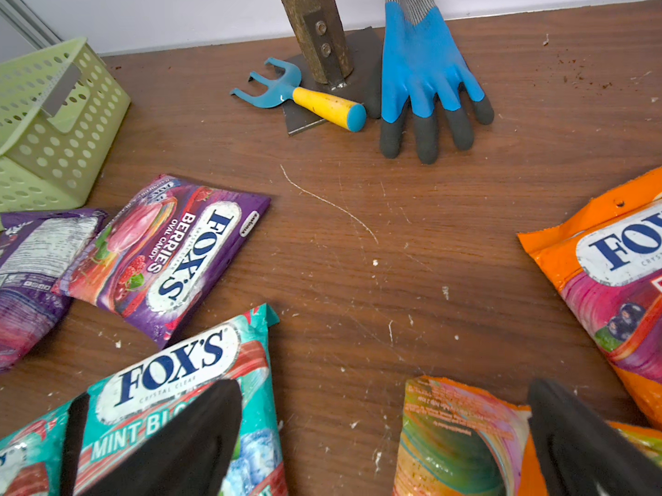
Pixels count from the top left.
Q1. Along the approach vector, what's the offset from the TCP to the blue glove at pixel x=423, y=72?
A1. 29.2 centimeters along the approach axis.

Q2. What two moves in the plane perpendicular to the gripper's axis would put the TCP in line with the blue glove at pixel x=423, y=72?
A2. Shift 5.2 centimeters to the right and 7.3 centimeters up.

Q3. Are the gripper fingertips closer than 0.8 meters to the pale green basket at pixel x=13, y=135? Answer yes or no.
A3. yes

